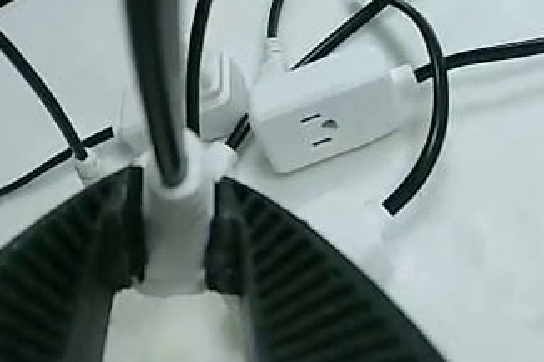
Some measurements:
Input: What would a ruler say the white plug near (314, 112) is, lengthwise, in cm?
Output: It's about 5.8 centimeters long.
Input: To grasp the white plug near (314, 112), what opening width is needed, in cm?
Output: About 3.3 centimeters across.
